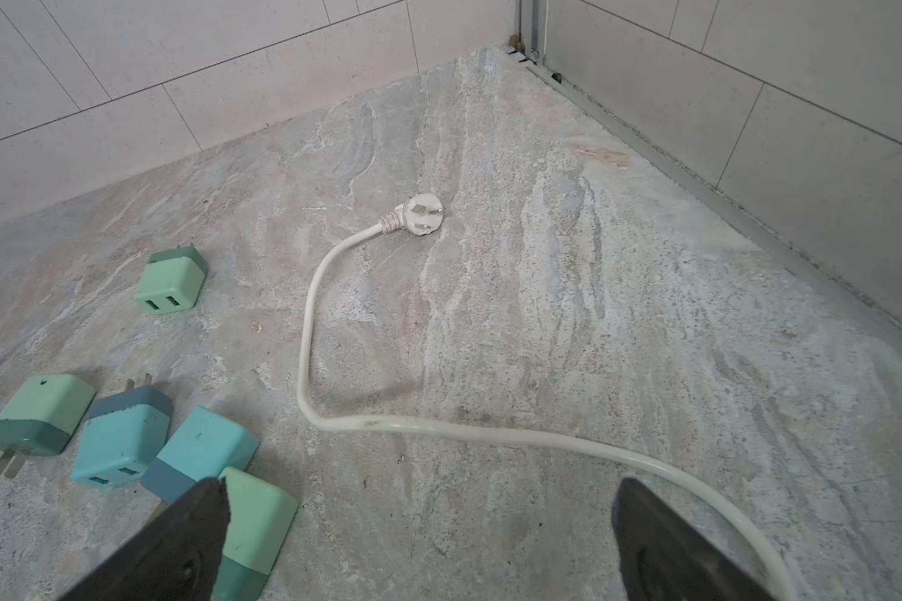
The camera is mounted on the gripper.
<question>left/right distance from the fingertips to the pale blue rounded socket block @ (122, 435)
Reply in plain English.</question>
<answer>Lining my fingers up with the pale blue rounded socket block @ (122, 435) takes a sideways move of 16.6 centimetres left.</answer>
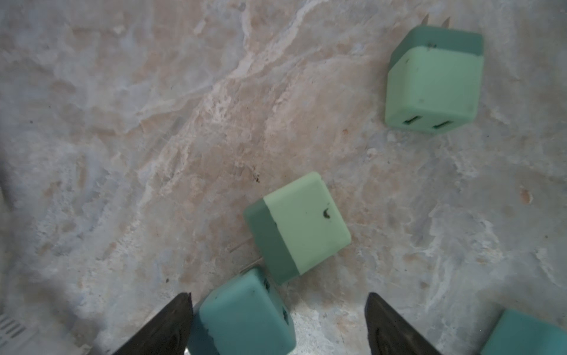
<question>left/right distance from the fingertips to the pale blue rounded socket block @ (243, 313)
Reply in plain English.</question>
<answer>Lining my fingers up with the pale blue rounded socket block @ (243, 313) takes a sideways move of 1.3 centimetres left.</answer>
